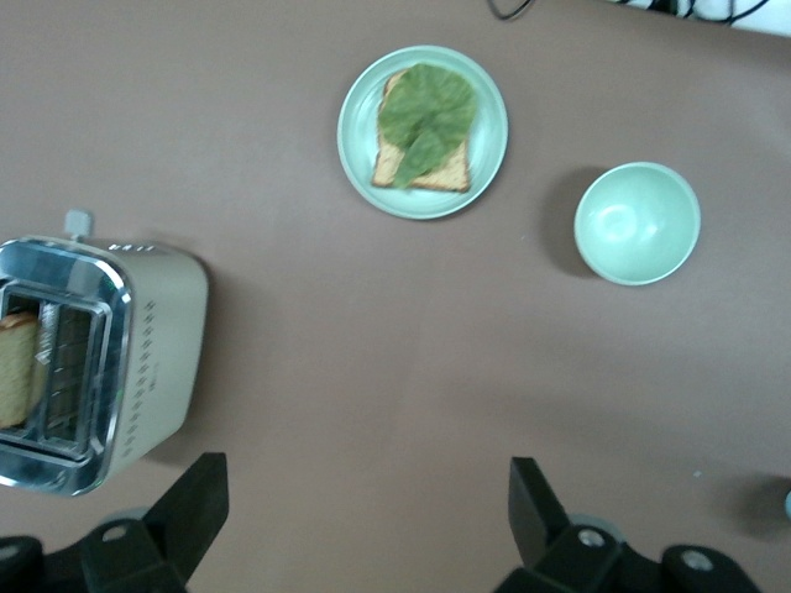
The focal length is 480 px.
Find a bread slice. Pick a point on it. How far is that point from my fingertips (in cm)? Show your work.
Where the fingertips would meet: at (369, 482), depth ≈ 16.4 cm
Bread slice: at (16, 383), depth ≈ 45.4 cm
Forward = object depth - fingertip depth = 45.4 - 16.4 = 29.0 cm
Right of the fingertips ≈ -35.6 cm
Down from the fingertips ≈ 1.6 cm
Straight-line distance = √(forward² + right² + down²) = √(29.0² + (-35.6)² + 1.6²) = 45.9 cm
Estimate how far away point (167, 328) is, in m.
0.519
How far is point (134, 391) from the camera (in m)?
0.483
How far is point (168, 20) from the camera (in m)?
0.592
